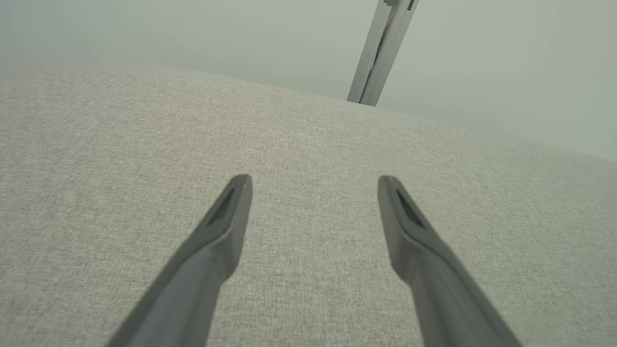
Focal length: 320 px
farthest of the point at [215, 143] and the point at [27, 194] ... point at [215, 143]
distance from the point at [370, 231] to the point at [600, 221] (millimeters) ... 279
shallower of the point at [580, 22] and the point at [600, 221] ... point at [600, 221]
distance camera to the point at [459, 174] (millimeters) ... 329
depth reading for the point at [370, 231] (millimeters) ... 237
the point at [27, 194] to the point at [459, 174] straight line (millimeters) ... 367
